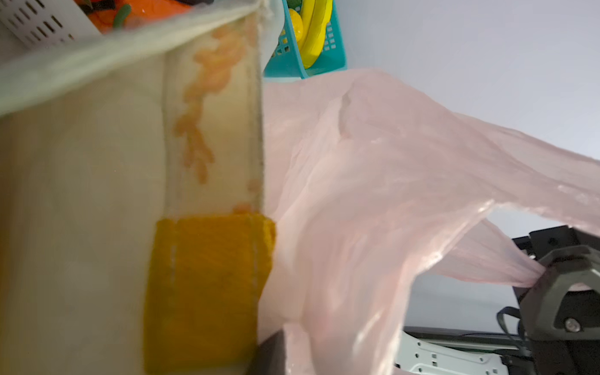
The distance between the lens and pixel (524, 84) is 534 millimeters.
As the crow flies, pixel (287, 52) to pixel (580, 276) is 368 millimeters.
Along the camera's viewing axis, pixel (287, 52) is 393 millimeters out.
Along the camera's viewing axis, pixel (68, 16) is 151 millimeters out.
